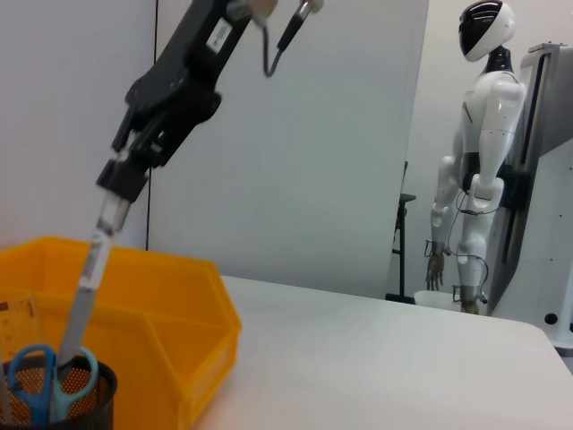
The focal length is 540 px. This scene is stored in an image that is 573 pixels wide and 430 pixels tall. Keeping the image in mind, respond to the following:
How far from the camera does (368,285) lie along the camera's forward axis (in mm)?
854

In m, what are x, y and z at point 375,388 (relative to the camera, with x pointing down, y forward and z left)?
(0.175, 0.562, -0.097)

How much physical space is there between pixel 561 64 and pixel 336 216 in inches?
54.87

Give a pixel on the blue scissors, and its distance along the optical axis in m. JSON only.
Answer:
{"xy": [49, 394], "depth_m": 0.343}

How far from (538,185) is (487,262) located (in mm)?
330

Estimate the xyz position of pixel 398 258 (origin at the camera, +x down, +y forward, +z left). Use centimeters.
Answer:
(20.4, 271.9, -58.7)

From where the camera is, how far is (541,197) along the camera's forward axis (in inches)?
76.05

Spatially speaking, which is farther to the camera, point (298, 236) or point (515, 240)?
point (515, 240)

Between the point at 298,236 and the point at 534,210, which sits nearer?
the point at 298,236

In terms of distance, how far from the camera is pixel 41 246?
55.0 centimetres

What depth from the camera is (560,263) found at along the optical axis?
1961mm

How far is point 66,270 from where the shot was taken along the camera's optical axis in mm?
551

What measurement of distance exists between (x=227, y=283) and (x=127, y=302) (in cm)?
28.9

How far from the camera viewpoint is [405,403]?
53.7cm

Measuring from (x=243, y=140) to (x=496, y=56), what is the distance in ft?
4.98

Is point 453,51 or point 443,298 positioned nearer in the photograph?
point 443,298

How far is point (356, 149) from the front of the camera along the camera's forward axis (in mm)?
815

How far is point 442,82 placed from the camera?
2639 millimetres
